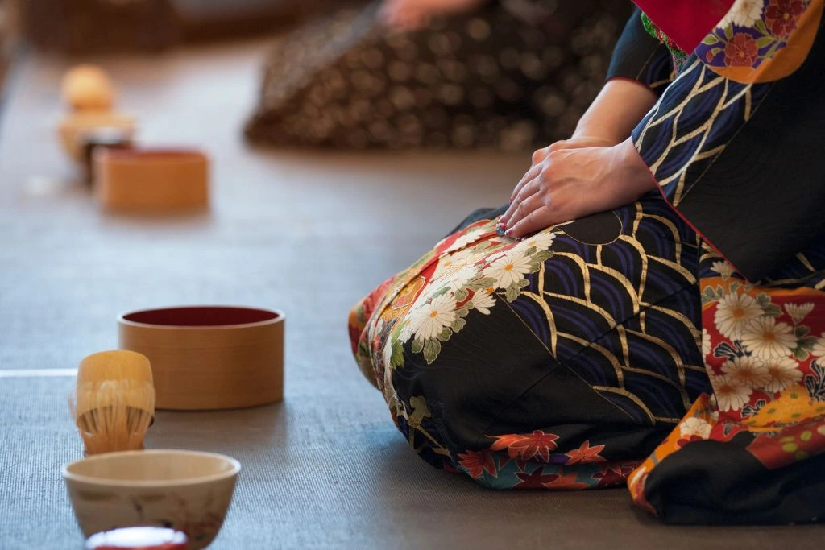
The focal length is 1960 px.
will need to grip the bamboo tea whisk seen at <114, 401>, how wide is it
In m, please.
The bamboo tea whisk seen at <114, 401>: about 0.06 m.
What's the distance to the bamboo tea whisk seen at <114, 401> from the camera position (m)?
Estimated at 1.47 m.
